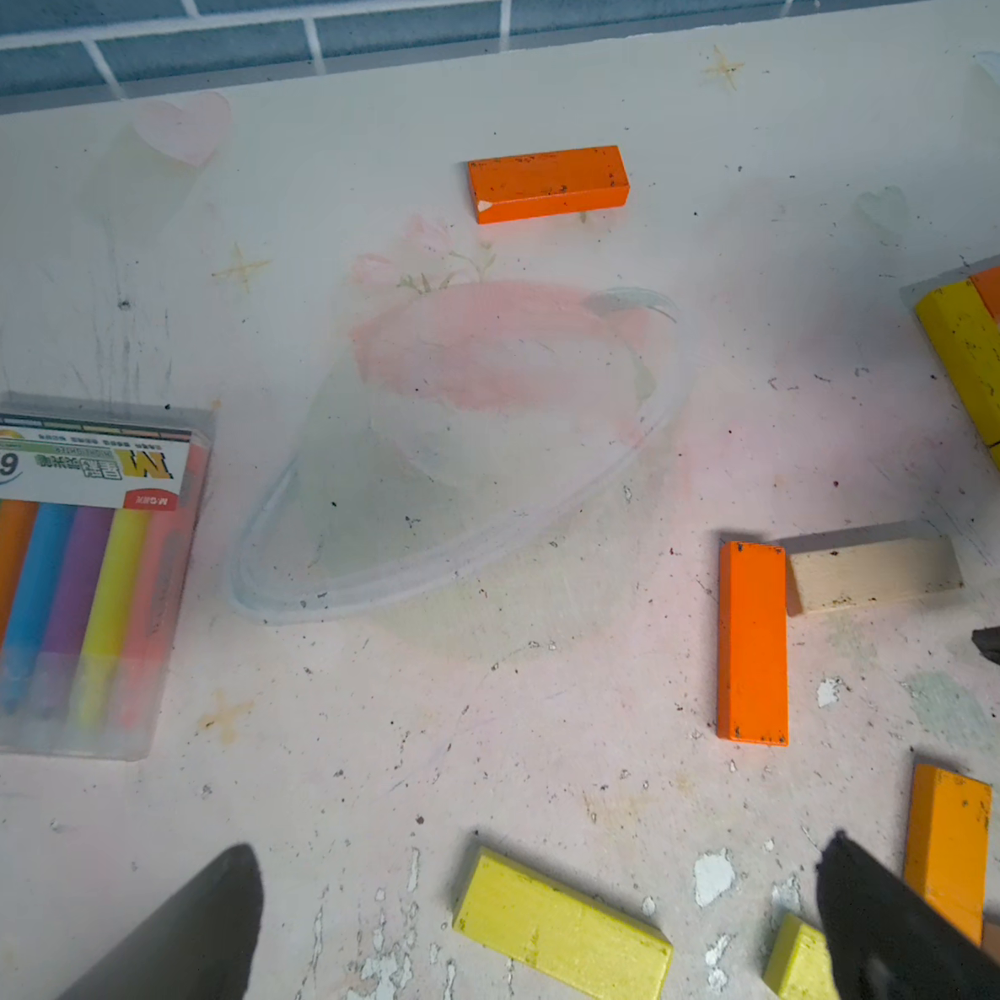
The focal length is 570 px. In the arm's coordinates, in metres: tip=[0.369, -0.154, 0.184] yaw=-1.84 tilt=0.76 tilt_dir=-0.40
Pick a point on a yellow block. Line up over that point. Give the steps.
Yellow block: at (519, 913)
Going straight down, the gripper lands at: (496, 752)
Gap right in the image ~ 0.010 m
Gap up in the image ~ -0.058 m
Image right, in the arm's axes = (cos(yaw), sin(yaw)) = (cos(-1.84), sin(-1.84)) = (-0.266, -0.964)
Image up, in the arm's axes = (-sin(yaw), cos(yaw)) = (0.964, -0.266)
Move = gap right * image right + gap up * image up = 0.010 * (-0.266, -0.964) + (-0.058) * (0.964, -0.266) = (-0.059, 0.006) m
New position = tip + move = (0.369, -0.154) + (-0.059, 0.006) = (0.310, -0.148) m
Length of the move = sqrt((-0.059)**2 + 0.006**2) = 0.059 m
Already lined up (within 0.02 m)? 0.059 >= 0.02, so no
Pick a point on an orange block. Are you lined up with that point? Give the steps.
Orange block: at (525, 186)
Going straight down, the gripper lands at: (496, 752)
Gap right in the image ~ 0.012 m
Gap up in the image ~ 0.281 m
Image right, in the arm's axes = (cos(yaw), sin(yaw)) = (cos(-1.84), sin(-1.84)) = (-0.266, -0.964)
Image up, in the arm's axes = (-sin(yaw), cos(yaw)) = (0.964, -0.266)
Move = gap right * image right + gap up * image up = 0.012 * (-0.266, -0.964) + 0.281 * (0.964, -0.266) = (0.268, -0.086) m
New position = tip + move = (0.369, -0.154) + (0.268, -0.086) = (0.637, -0.240) m
Length of the move = sqrt(0.268**2 + (-0.086)**2) = 0.281 m
Lined up (within 0.02 m)? 0.281 >= 0.02, so no
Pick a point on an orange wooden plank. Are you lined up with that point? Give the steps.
Orange wooden plank: at (947, 836)
Going straight down, the gripper lands at: (496, 752)
Gap right in the image ~ 0.203 m
Gap up in the image ~ -0.035 m
Image right, in the arm's axes = (cos(yaw), sin(yaw)) = (cos(-1.84), sin(-1.84)) = (-0.266, -0.964)
Image up, in the arm's axes = (-sin(yaw), cos(yaw)) = (0.964, -0.266)
Move = gap right * image right + gap up * image up = 0.203 * (-0.266, -0.964) + (-0.035) * (0.964, -0.266) = (-0.088, -0.186) m
New position = tip + move = (0.369, -0.154) + (-0.088, -0.186) = (0.281, -0.340) m
Length of the move = sqrt((-0.088)**2 + (-0.186)**2) = 0.206 m
Lined up (within 0.02 m)? 0.206 >= 0.02, so no
